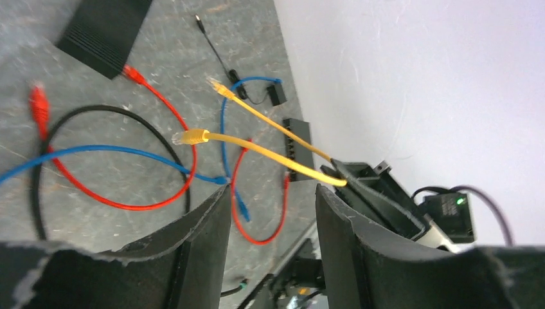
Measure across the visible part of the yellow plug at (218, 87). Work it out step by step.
Physical size: about 6.2 cm
Edge pixels: (207, 79), (233, 98)
Size in pixels = sqrt((233 - 207)^2 + (98 - 79)^2) = 32 px
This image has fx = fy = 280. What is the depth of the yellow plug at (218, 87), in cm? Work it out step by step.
Distance from the camera = focal length * physical size / size in pixels = 280 * 6.2 / 32 = 54.2 cm
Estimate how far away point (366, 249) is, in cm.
6.7
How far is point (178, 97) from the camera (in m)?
0.450
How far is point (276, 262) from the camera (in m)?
0.607
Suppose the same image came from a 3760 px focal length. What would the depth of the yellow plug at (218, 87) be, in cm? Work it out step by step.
Distance from the camera = focal length * physical size / size in pixels = 3760 * 6.2 / 32 = 728.5 cm
